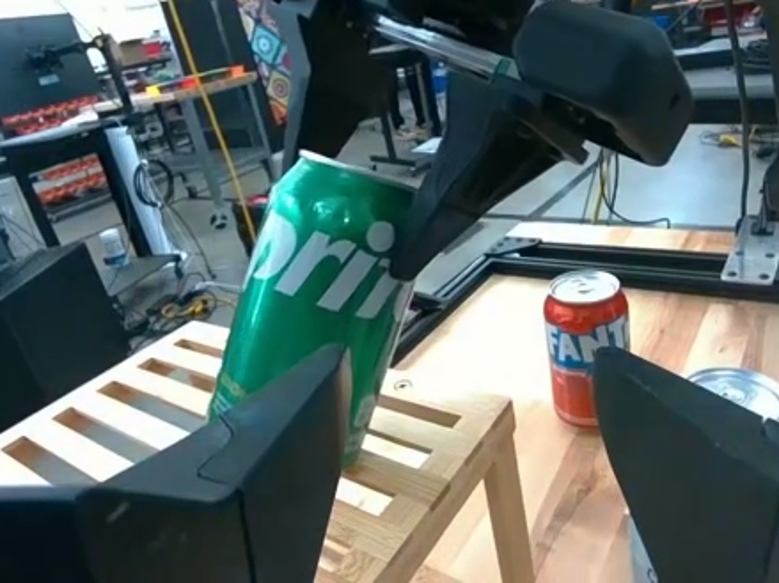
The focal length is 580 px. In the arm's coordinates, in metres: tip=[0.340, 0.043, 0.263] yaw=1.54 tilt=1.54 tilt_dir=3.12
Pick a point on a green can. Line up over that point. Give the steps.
Green can: at (322, 296)
Going straight down, the gripper lands: below the picture
Offset right in the picture ≈ -0.049 m
Offset up in the picture ≈ 0.090 m
Picture right, in the arm's axes = (cos(yaw), sin(yaw)) = (cos(1.54), sin(1.54)) = (0.031, 1.000)
Picture up, in the arm's axes = (-sin(yaw), cos(yaw)) = (-1.000, 0.031)
Move = offset right × picture right + offset up × picture up = -0.049 × (0.031, 1.000) + 0.090 × (-1.000, 0.031) = (-0.092, -0.046) m
New position = tip + move = (0.340, 0.043) + (-0.092, -0.046) = (0.248, -0.003) m
Distance to move = √((-0.092)² + (-0.046)²) = 0.103 m
Lined up before moving (within 0.02 m)? 0.103 ≥ 0.02, so no
